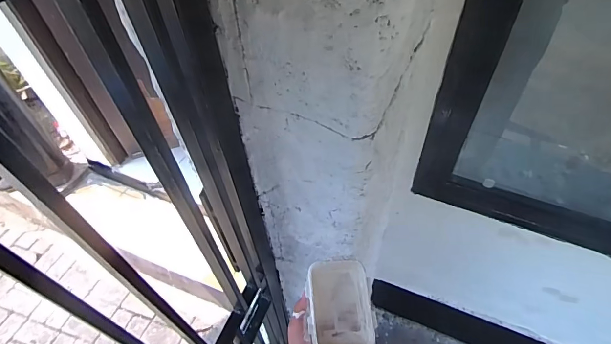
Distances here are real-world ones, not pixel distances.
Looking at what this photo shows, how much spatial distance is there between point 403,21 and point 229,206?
1.566ft

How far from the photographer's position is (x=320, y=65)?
0.49 metres

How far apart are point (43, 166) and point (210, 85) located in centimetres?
206.6

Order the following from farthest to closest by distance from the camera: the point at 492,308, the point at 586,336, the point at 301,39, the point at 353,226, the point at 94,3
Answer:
the point at 492,308 → the point at 586,336 → the point at 353,226 → the point at 301,39 → the point at 94,3

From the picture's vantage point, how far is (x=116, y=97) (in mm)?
445

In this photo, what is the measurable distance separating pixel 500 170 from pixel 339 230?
1496 millimetres

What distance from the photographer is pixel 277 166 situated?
72.2cm

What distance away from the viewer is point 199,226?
65.8 cm

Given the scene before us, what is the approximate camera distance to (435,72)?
34.99 inches

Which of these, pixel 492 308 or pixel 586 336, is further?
pixel 492 308

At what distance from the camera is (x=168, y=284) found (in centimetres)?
207.2

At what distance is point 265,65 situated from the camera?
546 millimetres

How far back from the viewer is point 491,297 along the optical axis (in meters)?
1.55

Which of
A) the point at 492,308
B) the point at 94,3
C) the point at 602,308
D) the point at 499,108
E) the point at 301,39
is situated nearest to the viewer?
the point at 94,3

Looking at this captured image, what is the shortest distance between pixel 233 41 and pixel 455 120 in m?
0.69

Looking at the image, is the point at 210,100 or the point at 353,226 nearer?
the point at 210,100

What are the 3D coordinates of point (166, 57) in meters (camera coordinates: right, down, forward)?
(-0.170, -0.142, 0.478)

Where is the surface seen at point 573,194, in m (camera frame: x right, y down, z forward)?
(1.423, 0.122, 1.862)

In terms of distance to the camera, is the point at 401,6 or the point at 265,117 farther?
the point at 265,117

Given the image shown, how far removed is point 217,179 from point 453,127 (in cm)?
67.2

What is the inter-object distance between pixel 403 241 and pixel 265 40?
1386 mm

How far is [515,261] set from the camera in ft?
4.66

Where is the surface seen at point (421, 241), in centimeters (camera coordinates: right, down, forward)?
(53.1, 32.1, 167.1)
